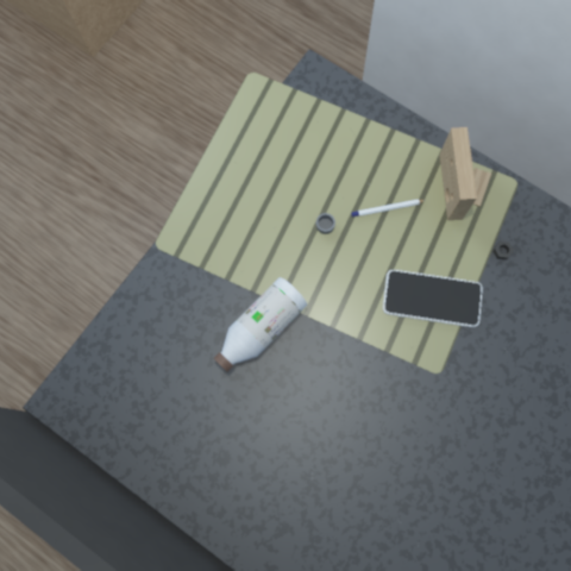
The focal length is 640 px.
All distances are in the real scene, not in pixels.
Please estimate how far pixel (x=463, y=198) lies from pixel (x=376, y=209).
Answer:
About 14.6 cm
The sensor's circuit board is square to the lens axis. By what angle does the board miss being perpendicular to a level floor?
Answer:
About 75°
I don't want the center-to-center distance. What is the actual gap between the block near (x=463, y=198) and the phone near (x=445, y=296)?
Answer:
About 9.8 cm
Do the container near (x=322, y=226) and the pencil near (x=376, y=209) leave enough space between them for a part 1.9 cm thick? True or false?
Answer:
True
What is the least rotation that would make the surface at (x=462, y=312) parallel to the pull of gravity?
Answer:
About 90°
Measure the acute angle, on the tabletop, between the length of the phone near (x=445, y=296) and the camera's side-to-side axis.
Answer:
About 9°
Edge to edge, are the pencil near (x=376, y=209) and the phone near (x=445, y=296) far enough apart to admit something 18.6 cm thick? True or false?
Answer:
False
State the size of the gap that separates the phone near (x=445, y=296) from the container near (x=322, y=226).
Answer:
About 11.2 cm
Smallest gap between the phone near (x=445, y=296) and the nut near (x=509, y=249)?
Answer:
About 5.3 cm
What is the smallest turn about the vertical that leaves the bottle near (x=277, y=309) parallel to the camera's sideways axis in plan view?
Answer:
About 46°
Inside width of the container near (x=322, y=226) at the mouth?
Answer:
About 2.5 cm
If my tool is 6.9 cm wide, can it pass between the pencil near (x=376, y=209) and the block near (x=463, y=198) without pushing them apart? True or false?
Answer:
False
